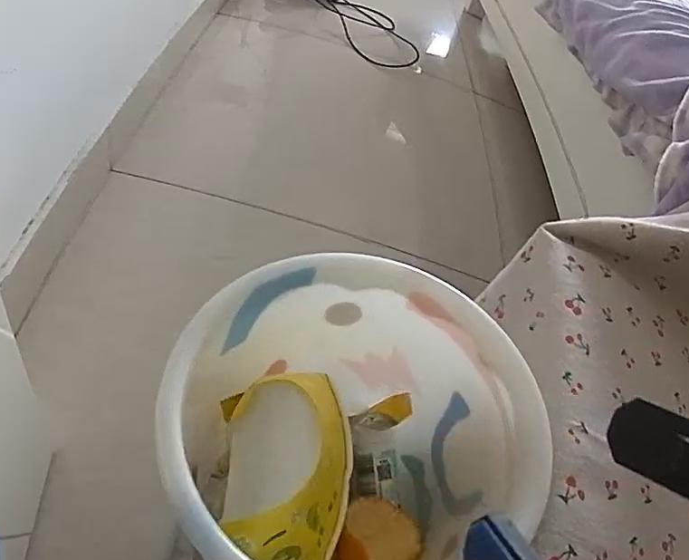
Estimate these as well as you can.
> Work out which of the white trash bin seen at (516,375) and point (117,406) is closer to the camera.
The white trash bin seen at (516,375).
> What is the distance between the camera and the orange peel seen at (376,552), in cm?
28.8 centimeters.
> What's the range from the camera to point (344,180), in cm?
84.3 centimeters.
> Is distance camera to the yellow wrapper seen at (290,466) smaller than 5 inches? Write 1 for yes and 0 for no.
0
